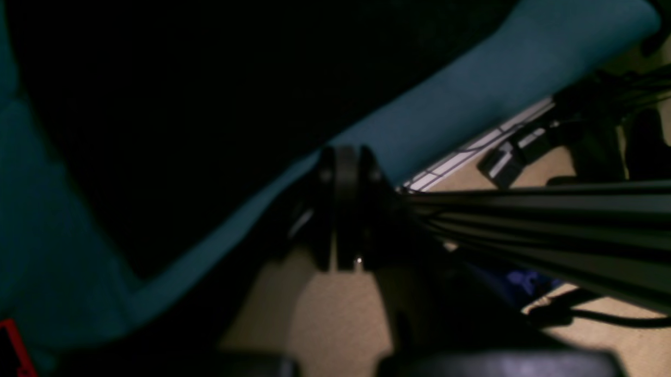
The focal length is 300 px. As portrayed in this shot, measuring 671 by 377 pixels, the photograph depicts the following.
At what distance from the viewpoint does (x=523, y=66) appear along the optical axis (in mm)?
219

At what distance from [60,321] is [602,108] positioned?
1460mm

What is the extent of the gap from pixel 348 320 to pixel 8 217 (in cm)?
90.5

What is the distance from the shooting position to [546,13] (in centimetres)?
22.1

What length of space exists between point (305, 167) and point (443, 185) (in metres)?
0.90

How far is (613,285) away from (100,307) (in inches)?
13.78

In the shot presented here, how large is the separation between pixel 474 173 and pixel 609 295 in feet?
2.91

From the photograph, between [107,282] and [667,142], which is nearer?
[107,282]

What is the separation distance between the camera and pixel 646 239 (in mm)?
155

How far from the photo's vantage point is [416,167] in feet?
0.71

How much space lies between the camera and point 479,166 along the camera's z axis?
1019 millimetres

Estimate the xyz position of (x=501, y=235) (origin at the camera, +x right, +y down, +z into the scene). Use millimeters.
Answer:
(157, 44, 272)

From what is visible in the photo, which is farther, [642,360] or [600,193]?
[642,360]

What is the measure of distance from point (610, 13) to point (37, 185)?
443 millimetres

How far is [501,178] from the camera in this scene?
101.1cm

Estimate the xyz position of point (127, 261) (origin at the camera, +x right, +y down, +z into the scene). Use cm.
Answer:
(-14.5, 5.1, 21.0)

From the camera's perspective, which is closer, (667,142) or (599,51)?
(599,51)

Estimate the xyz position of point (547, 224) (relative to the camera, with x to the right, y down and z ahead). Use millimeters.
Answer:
(164, 28, 221)

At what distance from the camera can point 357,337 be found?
3.165ft

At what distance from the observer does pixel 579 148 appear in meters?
1.02

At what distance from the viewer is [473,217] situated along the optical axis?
0.31m
